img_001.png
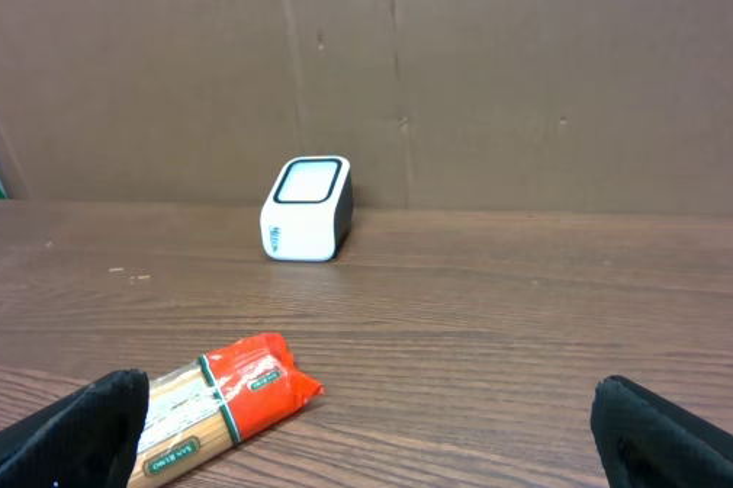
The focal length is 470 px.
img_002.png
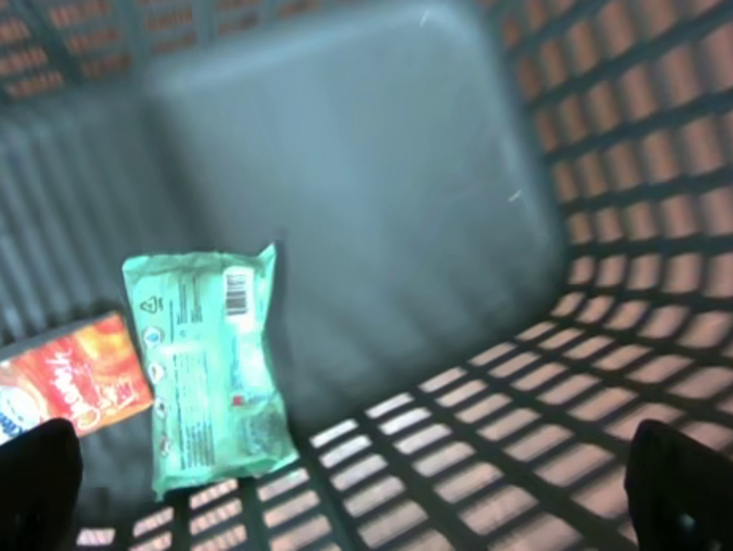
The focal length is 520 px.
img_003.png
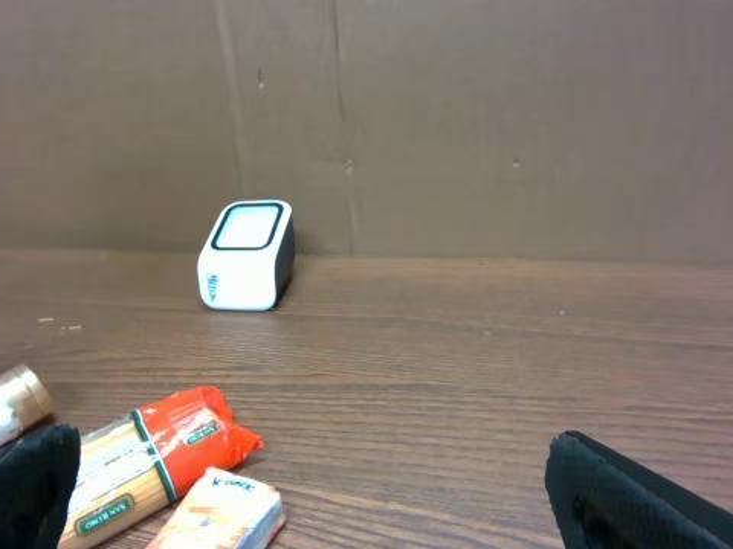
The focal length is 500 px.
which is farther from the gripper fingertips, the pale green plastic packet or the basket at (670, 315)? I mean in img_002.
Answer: the basket
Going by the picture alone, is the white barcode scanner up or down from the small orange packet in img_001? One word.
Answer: up
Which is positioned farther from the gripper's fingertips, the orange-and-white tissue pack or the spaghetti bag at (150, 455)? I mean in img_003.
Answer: the spaghetti bag
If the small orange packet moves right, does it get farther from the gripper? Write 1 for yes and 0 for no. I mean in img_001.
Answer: 0
